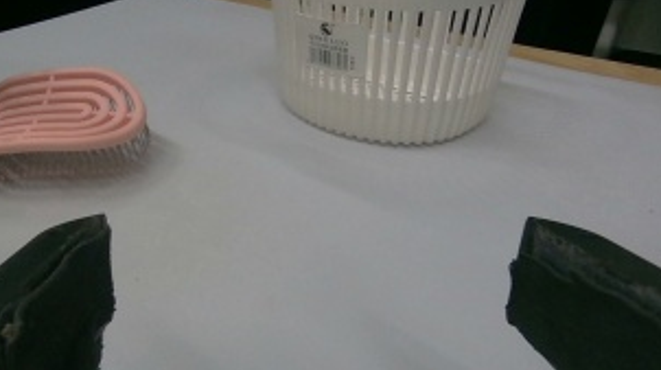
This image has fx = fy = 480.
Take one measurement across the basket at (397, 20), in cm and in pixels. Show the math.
Real size: about 13.5 cm
Edges: (279, 48), (506, 48)
Size in the image = 506 - 279 = 227 px
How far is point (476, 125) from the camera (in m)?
0.313
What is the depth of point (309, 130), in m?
0.321
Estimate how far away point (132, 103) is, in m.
0.279
